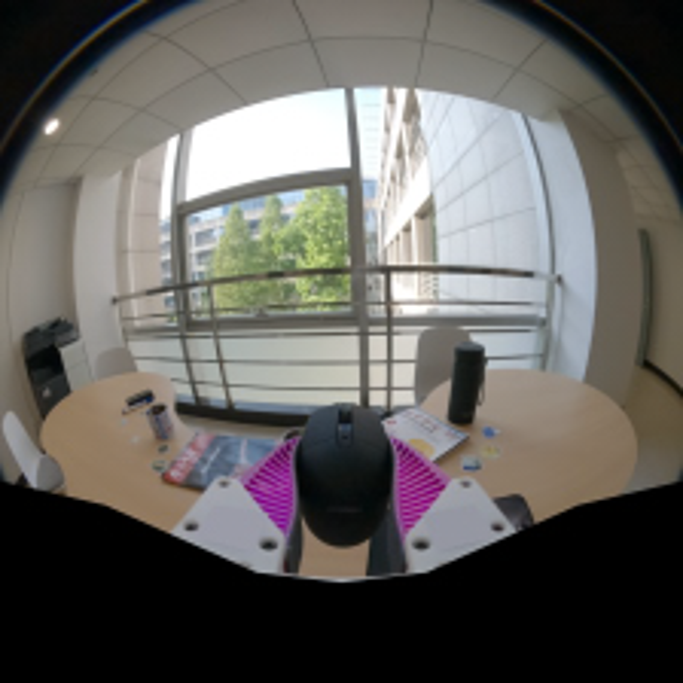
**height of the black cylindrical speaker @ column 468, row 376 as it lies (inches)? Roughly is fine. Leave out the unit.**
8

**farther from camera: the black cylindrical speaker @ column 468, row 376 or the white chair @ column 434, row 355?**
white chair

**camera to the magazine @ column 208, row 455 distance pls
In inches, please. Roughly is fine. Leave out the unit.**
22

